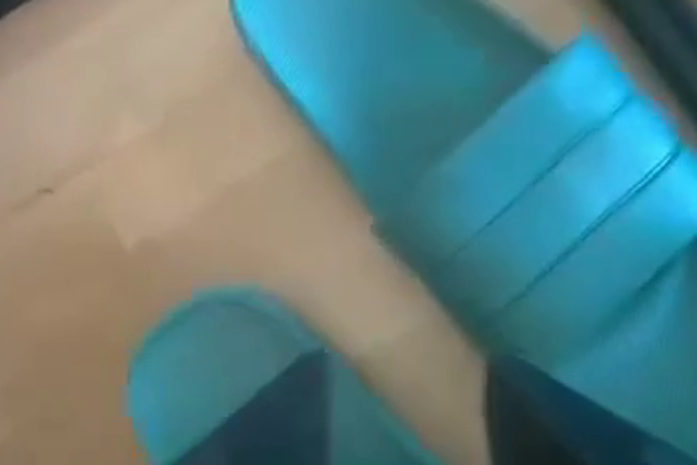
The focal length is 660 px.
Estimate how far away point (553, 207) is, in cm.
20.8
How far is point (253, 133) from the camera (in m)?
0.30
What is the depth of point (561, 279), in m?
0.21
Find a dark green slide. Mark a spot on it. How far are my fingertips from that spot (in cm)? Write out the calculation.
Where the fingertips would meet: at (415, 373), depth: about 10.9 cm
Dark green slide: at (545, 201), depth: about 20.8 cm
Ahead = object depth - fingertip depth = 20.8 - 10.9 = 9.9 cm
Right of the fingertips: about 5.1 cm
Down from the fingertips: about -3.8 cm
Straight-line distance = sqrt(ahead^2 + right^2 + down^2) = sqrt(9.9^2 + 5.1^2 + (-3.8)^2) = 11.8 cm
